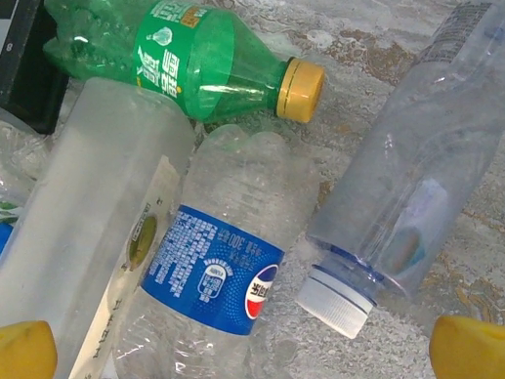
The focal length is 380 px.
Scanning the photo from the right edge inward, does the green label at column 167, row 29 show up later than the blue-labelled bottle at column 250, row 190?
yes
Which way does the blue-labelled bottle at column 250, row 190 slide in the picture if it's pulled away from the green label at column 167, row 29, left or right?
right
